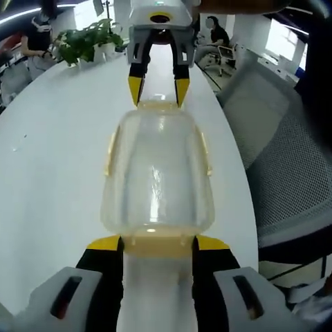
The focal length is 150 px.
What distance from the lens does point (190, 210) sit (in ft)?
0.604

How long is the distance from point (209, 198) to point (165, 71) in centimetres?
52.5

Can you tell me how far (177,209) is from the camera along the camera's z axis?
18.2 cm

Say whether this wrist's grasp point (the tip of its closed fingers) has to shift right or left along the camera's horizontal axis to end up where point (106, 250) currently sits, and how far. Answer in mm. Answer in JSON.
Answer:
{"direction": "left", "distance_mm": 35}

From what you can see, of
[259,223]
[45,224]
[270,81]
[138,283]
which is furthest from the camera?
[270,81]

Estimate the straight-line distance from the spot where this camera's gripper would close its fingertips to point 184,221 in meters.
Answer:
0.060

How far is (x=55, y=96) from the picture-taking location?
1.348 ft

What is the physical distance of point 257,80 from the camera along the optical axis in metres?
0.289

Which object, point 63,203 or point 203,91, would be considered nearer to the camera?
point 63,203

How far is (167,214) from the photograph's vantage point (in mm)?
177

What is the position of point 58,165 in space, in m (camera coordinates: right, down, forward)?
(-0.221, -0.001, 0.242)

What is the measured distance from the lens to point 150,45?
168 millimetres

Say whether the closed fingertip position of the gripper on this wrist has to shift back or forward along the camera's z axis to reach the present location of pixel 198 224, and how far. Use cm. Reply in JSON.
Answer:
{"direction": "forward", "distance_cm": 5.4}

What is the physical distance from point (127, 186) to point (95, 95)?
354mm

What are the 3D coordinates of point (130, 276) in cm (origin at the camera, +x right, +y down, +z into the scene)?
(-4.8, 14.9, 15.3)

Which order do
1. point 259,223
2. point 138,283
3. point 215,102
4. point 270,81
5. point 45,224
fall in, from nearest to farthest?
point 138,283, point 45,224, point 259,223, point 270,81, point 215,102

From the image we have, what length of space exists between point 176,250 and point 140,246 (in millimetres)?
31

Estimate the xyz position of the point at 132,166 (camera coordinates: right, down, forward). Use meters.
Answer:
(-0.049, 0.000, 0.210)

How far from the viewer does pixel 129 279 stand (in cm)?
15.0

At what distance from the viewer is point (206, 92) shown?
41.2cm

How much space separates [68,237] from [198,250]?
204 mm

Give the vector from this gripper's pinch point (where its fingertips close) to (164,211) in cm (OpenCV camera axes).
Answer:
(0.3, 0.6, 5.5)

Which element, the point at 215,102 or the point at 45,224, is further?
the point at 215,102

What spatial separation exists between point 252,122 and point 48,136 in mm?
529

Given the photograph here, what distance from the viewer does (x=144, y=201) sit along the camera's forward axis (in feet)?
0.607

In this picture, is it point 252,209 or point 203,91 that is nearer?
point 252,209

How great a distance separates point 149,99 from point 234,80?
26.3 cm
